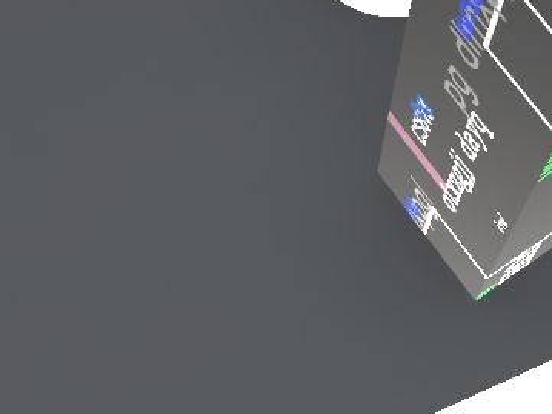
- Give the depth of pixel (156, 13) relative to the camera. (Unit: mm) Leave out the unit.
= 400
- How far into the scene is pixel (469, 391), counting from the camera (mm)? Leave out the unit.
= 372
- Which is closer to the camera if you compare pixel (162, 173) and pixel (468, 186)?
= pixel (468, 186)
